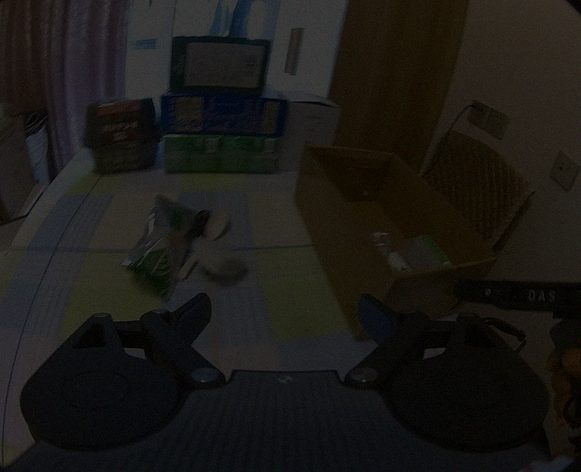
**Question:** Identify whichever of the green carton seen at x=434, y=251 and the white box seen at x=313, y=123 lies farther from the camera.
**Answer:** The white box.

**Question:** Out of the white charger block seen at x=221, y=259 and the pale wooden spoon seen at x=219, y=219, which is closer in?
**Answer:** The white charger block.

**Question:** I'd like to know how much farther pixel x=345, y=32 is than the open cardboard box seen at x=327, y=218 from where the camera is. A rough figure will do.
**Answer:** 0.21 m.

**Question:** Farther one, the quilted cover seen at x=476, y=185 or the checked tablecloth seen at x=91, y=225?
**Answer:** The quilted cover.

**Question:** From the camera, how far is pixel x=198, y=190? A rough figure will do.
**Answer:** 0.55 m.

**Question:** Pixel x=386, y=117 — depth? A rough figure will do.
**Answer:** 0.83 m.

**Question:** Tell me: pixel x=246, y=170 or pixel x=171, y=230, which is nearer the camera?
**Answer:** Pixel x=171, y=230.

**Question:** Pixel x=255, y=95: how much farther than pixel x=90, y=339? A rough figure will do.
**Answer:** 0.44 m.

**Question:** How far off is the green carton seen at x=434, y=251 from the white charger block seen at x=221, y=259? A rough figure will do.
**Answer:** 0.34 m.

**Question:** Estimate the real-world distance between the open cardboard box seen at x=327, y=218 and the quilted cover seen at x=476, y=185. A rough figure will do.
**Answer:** 0.64 m.

